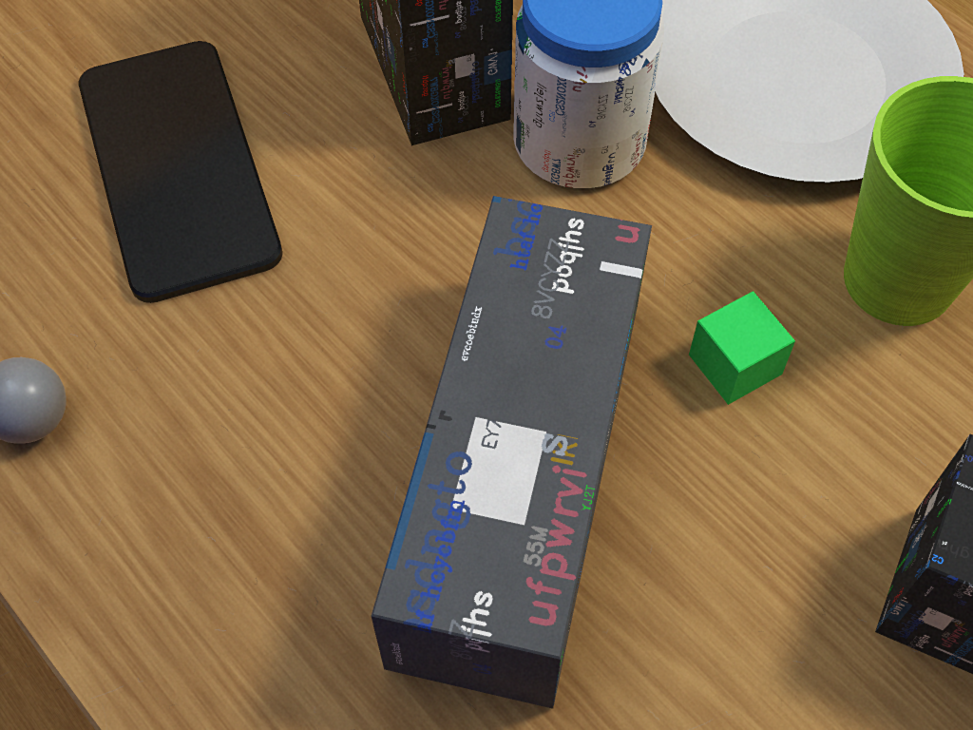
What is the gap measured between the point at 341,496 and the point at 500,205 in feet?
0.497

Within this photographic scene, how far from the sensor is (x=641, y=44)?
59.5 cm

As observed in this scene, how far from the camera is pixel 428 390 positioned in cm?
61.8

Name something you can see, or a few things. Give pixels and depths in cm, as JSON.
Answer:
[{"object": "ball", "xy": [28, 400], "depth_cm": 57.5}, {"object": "block", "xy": [740, 347], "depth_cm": 59.1}]

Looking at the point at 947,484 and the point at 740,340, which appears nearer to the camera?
the point at 947,484

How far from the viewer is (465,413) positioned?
20.93 inches

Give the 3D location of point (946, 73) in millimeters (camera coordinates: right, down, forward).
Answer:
(249, -157, 695)

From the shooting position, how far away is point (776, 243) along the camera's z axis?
0.660 meters

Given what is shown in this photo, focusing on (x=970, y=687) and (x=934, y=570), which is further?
(x=970, y=687)

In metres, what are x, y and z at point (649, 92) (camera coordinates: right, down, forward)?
(0.080, -0.134, 0.631)

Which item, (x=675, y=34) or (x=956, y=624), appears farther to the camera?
(x=675, y=34)

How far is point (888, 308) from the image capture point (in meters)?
0.623

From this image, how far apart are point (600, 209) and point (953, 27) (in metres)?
0.244

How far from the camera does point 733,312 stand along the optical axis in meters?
0.601

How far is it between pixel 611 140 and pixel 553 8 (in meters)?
0.075

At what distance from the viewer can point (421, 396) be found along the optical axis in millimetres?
616

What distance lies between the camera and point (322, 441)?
23.78 inches

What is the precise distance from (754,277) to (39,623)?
376 mm
